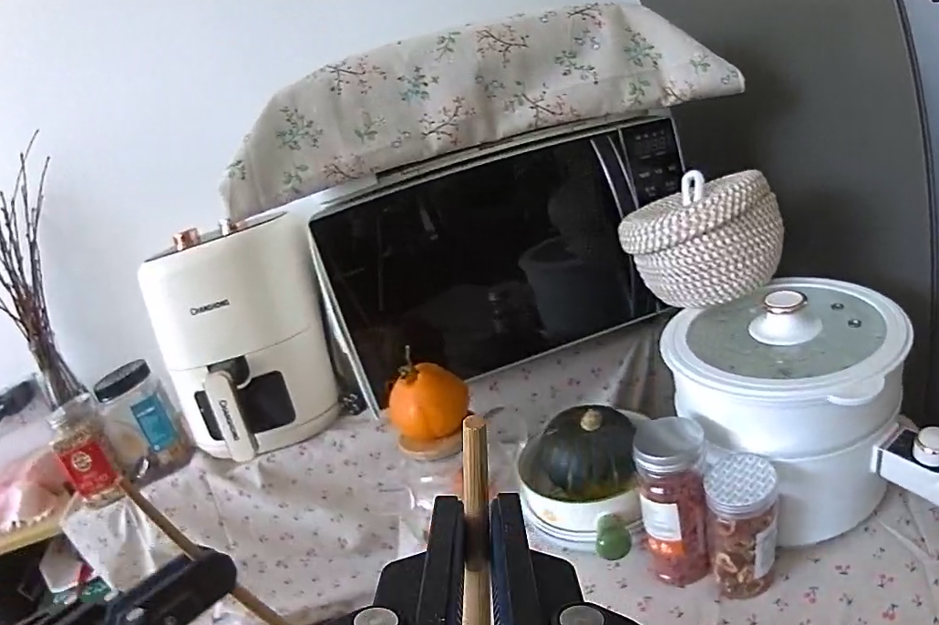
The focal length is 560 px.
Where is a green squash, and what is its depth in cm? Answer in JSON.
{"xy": [579, 457], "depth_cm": 52.0}
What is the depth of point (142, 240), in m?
0.808
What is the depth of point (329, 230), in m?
0.575
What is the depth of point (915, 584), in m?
0.346
